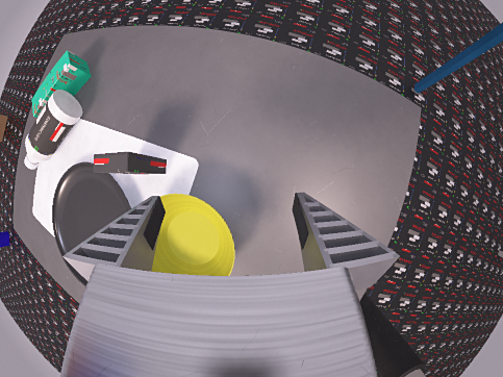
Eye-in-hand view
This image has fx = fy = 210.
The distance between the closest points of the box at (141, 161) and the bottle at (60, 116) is 13 cm.
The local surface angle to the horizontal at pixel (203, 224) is 1°.
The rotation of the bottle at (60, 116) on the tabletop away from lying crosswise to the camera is 35°.
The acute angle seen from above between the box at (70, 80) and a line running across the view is 35°.
